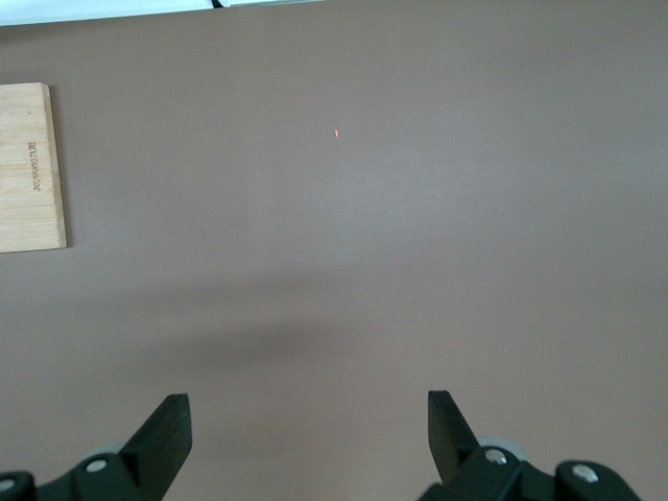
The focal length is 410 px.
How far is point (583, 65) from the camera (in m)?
0.586
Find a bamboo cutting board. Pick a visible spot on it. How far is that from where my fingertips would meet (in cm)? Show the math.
Where the fingertips would meet: at (310, 399), depth ≈ 16.4 cm
Bamboo cutting board: at (31, 204), depth ≈ 57.9 cm
Forward = object depth − fingertip depth = 57.9 − 16.4 = 41.5 cm
Right of the fingertips ≈ -43.1 cm
Down from the fingertips ≈ -12.9 cm
Total distance = √(forward² + right² + down²) = √(41.5² + (-43.1)² + (-12.9)²) = 61.2 cm
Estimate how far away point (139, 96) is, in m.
0.586
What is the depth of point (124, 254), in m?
0.598
